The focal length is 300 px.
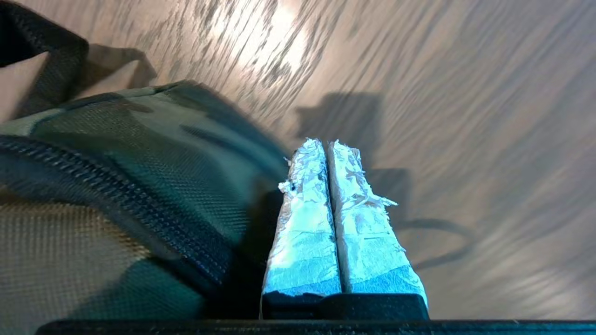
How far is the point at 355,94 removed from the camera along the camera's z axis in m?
0.226

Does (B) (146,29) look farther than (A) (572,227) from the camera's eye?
No

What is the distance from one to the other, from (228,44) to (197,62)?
2.6 centimetres

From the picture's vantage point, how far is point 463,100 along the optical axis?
230 millimetres

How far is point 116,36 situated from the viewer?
0.694ft

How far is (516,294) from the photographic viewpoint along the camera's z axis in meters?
0.284

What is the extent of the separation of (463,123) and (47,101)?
311 millimetres

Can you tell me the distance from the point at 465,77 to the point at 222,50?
0.594 ft

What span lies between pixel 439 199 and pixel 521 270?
114 millimetres

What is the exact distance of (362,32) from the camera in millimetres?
215

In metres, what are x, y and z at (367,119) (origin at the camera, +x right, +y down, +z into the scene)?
(0.052, -0.038, 0.231)

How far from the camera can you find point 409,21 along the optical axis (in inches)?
8.42

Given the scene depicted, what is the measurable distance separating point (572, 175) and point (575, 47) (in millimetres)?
102

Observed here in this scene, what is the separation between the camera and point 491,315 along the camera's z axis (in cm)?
29.0

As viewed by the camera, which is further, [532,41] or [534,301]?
[534,301]

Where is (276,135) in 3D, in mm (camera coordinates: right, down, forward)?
(-18, -26, 233)

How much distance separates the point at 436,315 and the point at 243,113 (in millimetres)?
263

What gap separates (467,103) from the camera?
9.07 inches

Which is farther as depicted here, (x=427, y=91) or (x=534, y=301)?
(x=534, y=301)

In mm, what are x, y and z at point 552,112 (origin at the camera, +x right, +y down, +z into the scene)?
(198, -45, 235)

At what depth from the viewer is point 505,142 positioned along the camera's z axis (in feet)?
0.787
